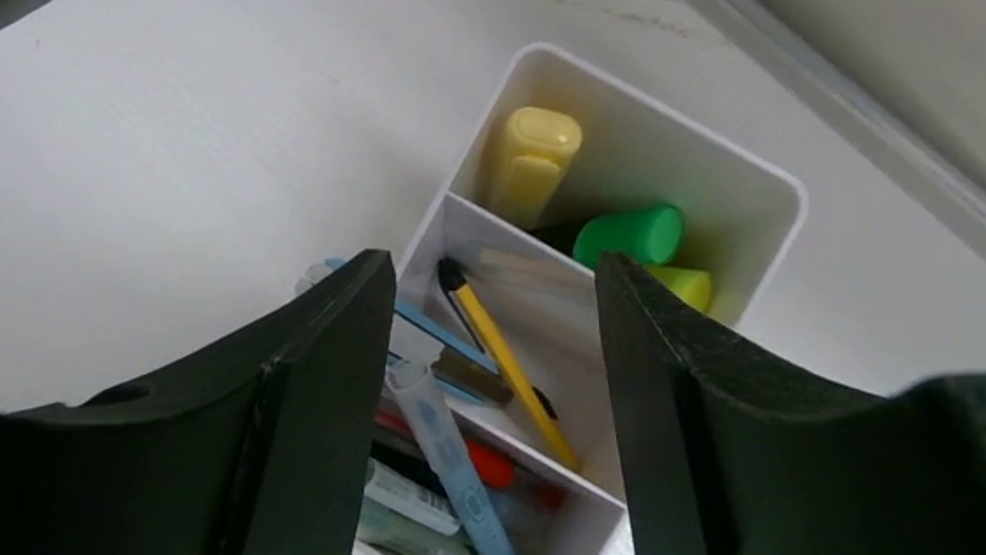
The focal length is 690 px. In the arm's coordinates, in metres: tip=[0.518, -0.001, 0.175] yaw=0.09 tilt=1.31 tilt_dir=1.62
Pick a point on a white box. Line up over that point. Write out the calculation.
White box: at (641, 156)
Going straight down, the gripper lands at: (462, 345)
Error right in the image ~ 0.054 m
Error up in the image ~ 0.053 m
Image right, in the arm's axes = (cos(yaw), sin(yaw)) = (cos(0.09), sin(0.09)) = (0.996, 0.090)
Image up, in the arm's axes = (-sin(yaw), cos(yaw)) = (-0.090, 0.996)
Move = error right * image right + error up * image up = 0.054 * (0.996, 0.090) + 0.053 * (-0.090, 0.996) = (0.049, 0.058) m
Goal = tip + move = (0.518, -0.001) + (0.049, 0.058) = (0.567, 0.057) m
Distance to move = sqrt(0.049**2 + 0.058**2) = 0.076 m
Lined up before moving (within 0.02 m)? 0.076 >= 0.02, so no
